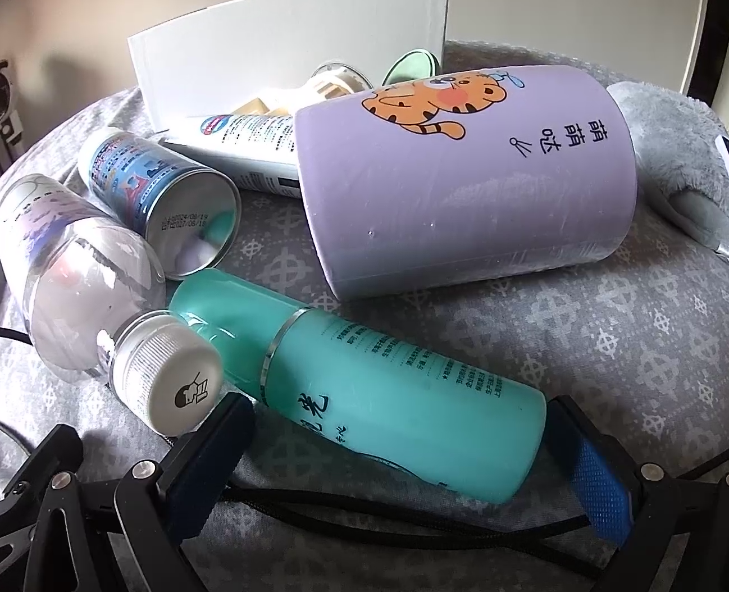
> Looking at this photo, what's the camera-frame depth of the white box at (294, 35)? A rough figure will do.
roughly 20 cm
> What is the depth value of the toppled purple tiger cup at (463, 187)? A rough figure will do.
roughly 10 cm
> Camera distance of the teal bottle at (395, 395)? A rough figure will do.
roughly 9 cm
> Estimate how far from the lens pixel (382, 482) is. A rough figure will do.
roughly 10 cm
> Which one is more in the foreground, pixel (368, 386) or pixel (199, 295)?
pixel (368, 386)
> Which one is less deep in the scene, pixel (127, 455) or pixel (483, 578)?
pixel (483, 578)
